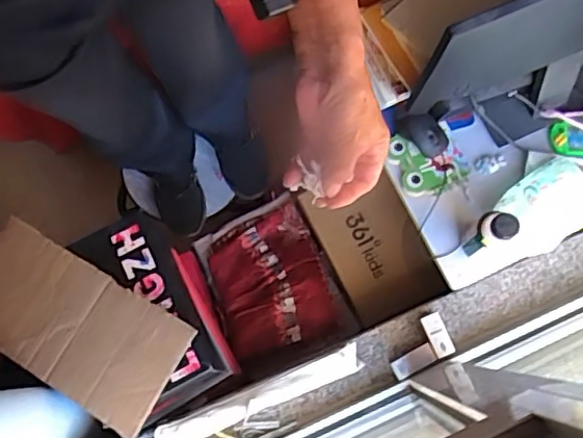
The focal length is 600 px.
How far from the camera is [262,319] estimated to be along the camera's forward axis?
1.178 metres

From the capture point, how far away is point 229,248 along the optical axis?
50.51 inches

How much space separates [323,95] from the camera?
523 millimetres

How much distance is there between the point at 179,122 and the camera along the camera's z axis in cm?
114.5

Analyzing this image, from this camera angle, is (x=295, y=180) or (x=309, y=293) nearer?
(x=295, y=180)

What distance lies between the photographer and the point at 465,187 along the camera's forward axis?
103.6cm

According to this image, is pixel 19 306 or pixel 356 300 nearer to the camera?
pixel 19 306

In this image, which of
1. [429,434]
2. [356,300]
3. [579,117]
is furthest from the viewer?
[356,300]

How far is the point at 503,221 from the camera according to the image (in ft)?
2.848

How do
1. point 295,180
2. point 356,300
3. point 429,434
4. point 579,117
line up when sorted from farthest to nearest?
point 356,300 → point 579,117 → point 429,434 → point 295,180

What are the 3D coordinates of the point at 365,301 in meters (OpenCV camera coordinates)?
(0.147, 0.163, 1.180)

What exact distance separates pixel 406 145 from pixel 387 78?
12.5 cm

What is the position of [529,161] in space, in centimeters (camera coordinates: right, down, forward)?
(41.9, -10.1, 102.9)

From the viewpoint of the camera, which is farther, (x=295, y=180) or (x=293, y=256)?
(x=293, y=256)

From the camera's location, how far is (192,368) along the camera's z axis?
3.094 ft

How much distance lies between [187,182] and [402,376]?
0.638m

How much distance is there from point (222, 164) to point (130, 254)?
0.411m

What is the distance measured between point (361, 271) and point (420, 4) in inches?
20.44

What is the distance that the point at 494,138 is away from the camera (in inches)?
41.08

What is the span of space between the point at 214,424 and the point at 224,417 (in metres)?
0.022

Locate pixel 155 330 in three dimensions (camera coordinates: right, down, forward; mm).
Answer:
(-215, 176, 958)

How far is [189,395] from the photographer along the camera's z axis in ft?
3.352

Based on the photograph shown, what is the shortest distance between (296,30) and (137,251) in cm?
59.0
